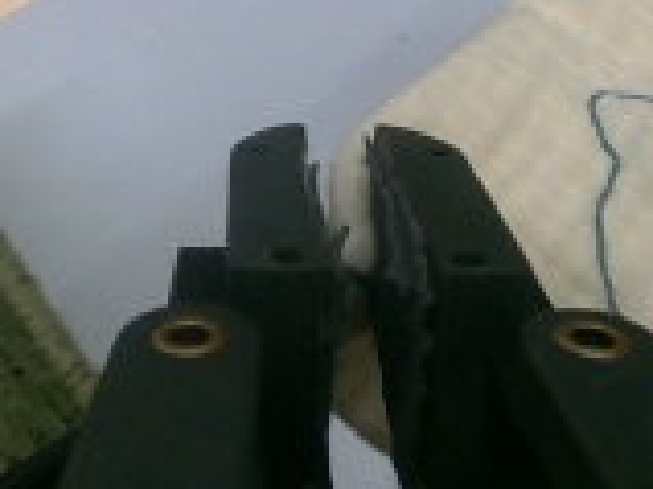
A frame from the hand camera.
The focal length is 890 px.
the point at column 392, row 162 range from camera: 10.8 cm
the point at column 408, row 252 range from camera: 9.3 cm
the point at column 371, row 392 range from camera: 10.4 cm
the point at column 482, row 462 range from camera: 8.8 cm
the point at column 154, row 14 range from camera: 37.2 cm
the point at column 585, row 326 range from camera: 8.0 cm
